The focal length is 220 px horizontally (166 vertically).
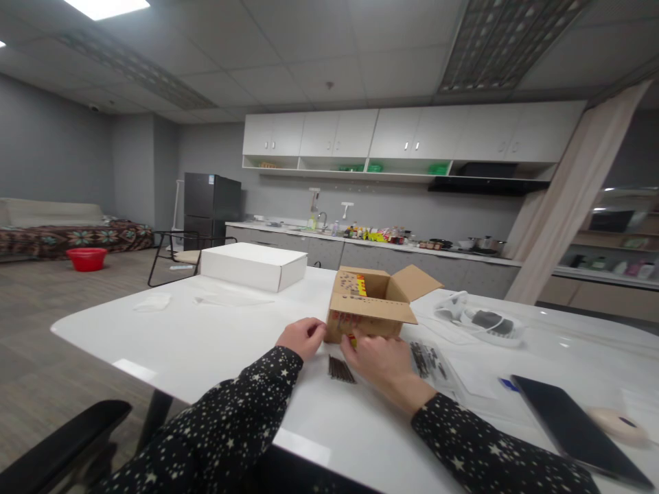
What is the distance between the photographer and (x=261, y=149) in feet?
8.925

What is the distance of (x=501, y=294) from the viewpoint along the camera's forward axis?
226.4 centimetres

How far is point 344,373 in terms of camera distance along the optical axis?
38.2cm

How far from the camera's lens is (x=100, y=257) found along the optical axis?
96.41 inches

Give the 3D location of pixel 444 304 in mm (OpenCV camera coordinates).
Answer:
(373, 254, 725)

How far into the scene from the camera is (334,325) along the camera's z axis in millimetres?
448

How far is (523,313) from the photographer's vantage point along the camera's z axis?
0.774 meters

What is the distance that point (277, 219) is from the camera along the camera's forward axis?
3171 mm

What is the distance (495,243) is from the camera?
2.501 m

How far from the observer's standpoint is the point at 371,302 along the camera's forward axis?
1.351 feet

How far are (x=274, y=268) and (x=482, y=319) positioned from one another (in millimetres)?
622

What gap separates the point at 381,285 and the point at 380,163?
2.378 meters

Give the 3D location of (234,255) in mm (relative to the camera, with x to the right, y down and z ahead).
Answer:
(-345, 39, 759)

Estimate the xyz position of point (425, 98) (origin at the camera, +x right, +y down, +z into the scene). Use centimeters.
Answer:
(85.7, -178.6, 204.5)
